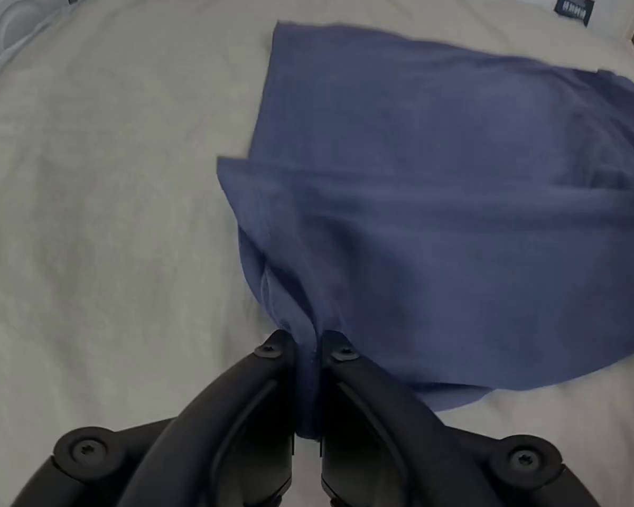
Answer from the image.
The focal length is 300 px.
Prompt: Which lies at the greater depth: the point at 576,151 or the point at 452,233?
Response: The point at 576,151.

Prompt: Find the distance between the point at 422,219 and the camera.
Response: 7.2 inches.

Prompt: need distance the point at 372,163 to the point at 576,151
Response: 8.6 inches.

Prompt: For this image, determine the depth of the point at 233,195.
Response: 7.2 inches.

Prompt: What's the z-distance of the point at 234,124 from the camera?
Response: 8.7 inches.

